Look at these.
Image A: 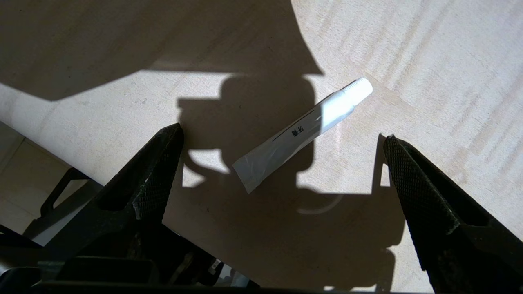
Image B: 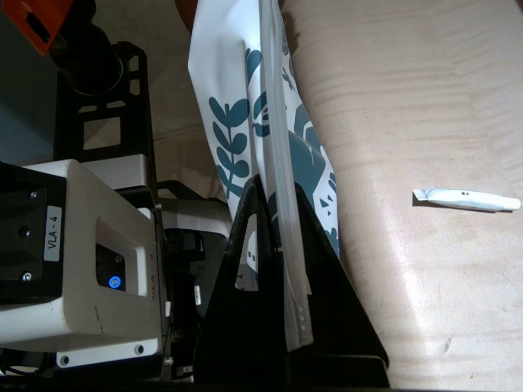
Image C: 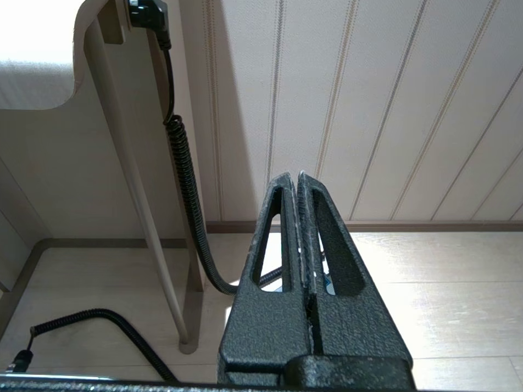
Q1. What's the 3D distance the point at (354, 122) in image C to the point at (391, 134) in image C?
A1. 13.9 cm.

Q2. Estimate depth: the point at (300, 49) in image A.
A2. 12.5 cm.

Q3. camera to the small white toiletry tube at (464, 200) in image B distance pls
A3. 27.5 cm.

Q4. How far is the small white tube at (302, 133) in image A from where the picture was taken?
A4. 11.8 cm.

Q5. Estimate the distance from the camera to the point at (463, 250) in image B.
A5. 27.5 cm.

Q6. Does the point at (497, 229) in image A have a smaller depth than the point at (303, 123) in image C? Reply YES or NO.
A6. YES.

